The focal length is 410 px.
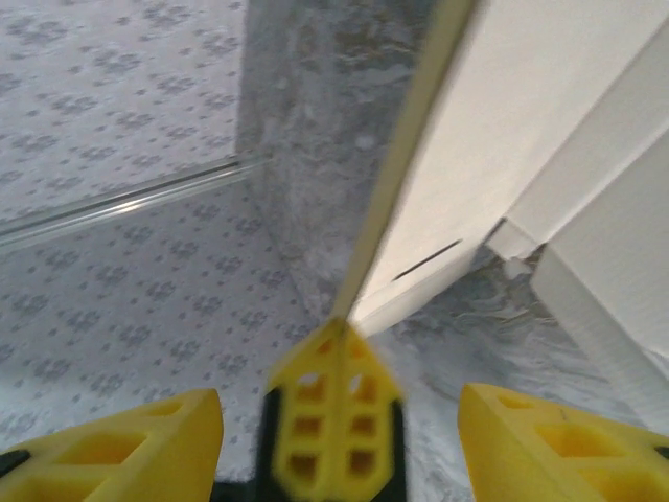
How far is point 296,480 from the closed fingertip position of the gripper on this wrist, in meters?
0.053

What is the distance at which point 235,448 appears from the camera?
27.05 inches

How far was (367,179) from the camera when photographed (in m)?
0.401

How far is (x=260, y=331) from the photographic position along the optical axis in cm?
75.9

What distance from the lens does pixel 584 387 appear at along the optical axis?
0.843 feet

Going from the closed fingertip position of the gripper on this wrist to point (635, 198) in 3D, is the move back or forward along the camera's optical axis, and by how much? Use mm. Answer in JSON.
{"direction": "forward", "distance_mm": 97}

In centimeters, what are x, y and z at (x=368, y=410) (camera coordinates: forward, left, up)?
(14.3, -1.1, -5.6)

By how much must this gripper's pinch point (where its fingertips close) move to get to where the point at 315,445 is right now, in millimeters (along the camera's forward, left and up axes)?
(41, 8, -29)

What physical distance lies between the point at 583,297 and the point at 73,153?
2.192 feet

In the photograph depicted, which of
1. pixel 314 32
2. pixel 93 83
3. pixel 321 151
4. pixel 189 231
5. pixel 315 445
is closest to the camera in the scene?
pixel 315 445

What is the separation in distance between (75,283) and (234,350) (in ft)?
0.973

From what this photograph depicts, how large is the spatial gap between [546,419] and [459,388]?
344 mm

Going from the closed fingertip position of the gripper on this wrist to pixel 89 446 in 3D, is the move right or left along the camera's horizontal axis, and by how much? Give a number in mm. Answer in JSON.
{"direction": "left", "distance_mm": 44}

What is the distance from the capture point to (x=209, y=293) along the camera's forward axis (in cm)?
75.7

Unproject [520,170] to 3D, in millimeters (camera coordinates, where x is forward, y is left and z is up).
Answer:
(201, -91, 40)

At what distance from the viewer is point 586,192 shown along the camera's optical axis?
0.688 feet

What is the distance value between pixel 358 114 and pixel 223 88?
33.8 cm

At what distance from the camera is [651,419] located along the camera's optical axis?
22.4 cm

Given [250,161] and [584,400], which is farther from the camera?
[250,161]

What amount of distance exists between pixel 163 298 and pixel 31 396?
24.1 cm

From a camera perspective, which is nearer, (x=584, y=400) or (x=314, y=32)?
(x=584, y=400)

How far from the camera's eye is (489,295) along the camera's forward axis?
1.000 ft

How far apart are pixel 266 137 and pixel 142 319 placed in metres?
0.386

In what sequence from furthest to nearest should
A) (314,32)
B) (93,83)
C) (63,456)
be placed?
1. (93,83)
2. (314,32)
3. (63,456)

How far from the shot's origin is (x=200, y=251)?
2.545ft

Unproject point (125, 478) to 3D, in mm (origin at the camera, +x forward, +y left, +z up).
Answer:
(57, 30, -32)

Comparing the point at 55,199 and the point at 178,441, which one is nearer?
the point at 178,441
